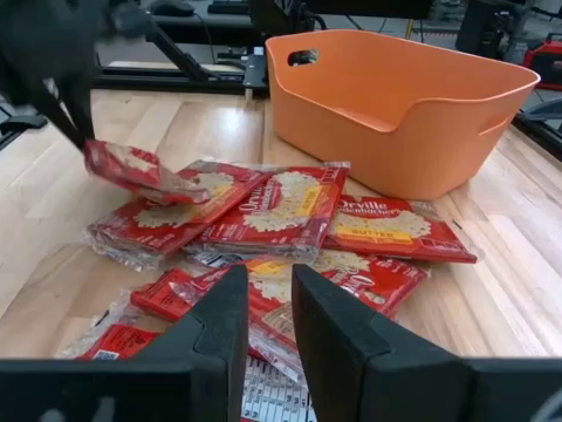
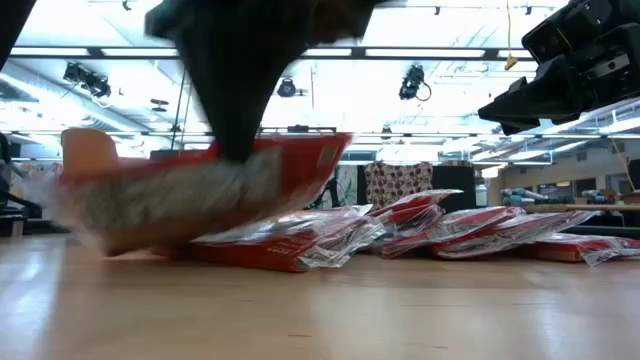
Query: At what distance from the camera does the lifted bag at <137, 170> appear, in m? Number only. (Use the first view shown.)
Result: 0.310
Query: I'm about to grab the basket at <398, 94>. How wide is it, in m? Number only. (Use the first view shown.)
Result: 0.260
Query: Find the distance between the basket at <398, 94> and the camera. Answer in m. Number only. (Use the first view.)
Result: 0.528
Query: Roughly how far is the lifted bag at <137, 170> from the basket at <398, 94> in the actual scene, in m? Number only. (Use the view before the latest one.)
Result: 0.399
